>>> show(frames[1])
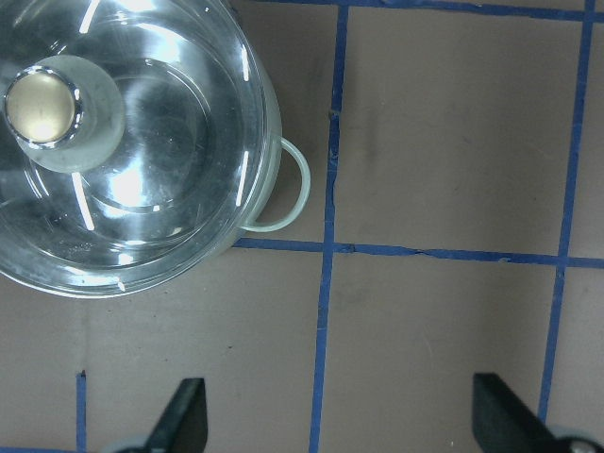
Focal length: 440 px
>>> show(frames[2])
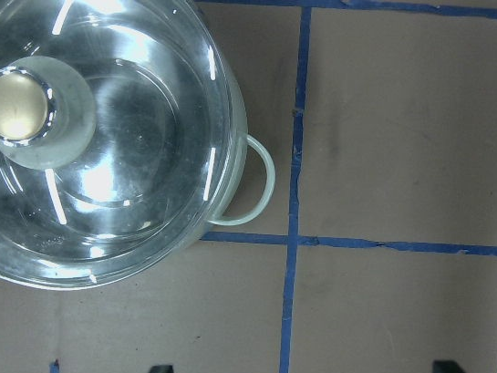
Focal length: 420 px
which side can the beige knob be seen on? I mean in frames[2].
left
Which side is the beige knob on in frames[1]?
left
